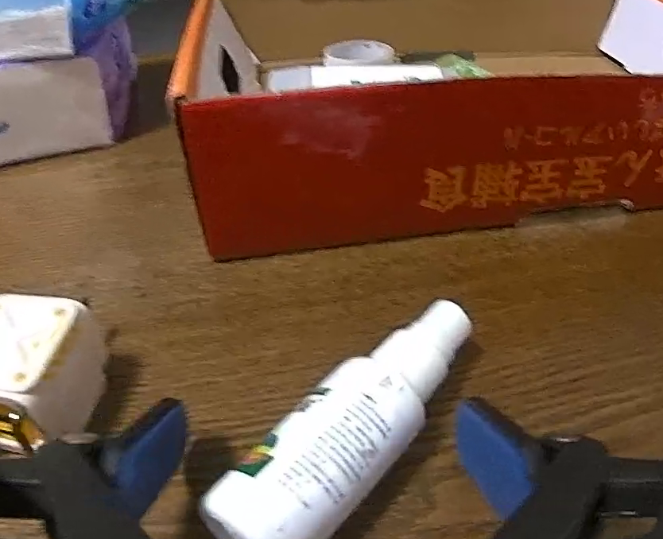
Find the depth of the tabletop @ [603, 335]. I need it in meters. No need to be exact. Leave out the unit.
0.20
Is distance camera to the white charger plug @ [23, 367] smaller than 0.2 metres? Answer yes or no.
Yes.
Need to know the nearer one: the surface at [489, 309] or the white spray bottle @ [339, 436].
white spray bottle @ [339, 436]
Tell me the distance between the camera and the surface at [157, 424]. I need it in meters. No need to be exact. Leave out the unit.
0.12
